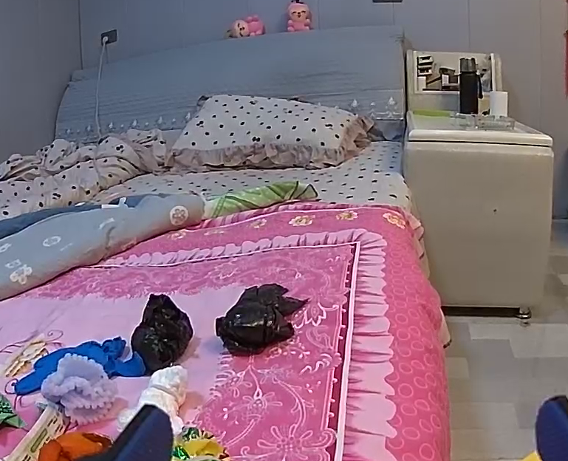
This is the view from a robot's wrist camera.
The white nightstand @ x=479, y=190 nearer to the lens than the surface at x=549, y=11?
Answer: Yep.
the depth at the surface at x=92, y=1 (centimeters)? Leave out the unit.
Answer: 259.4
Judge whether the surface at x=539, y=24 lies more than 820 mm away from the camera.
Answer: Yep.
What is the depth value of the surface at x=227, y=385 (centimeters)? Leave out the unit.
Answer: 40.9
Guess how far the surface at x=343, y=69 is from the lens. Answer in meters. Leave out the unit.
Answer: 2.079
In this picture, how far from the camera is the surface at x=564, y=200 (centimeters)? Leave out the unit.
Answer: 223.3
